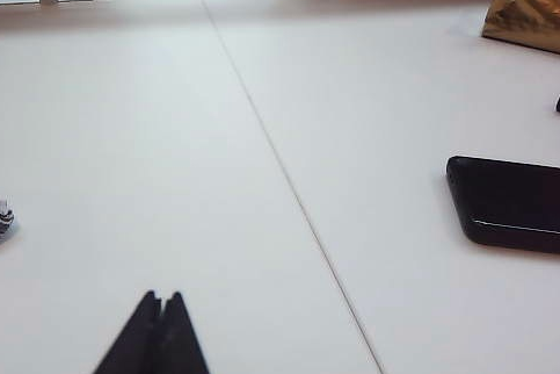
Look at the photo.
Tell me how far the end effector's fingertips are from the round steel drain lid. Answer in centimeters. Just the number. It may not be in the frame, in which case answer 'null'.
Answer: null
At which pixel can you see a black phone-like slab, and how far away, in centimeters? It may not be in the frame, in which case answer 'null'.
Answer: x=516, y=202, 33.2 centimeters
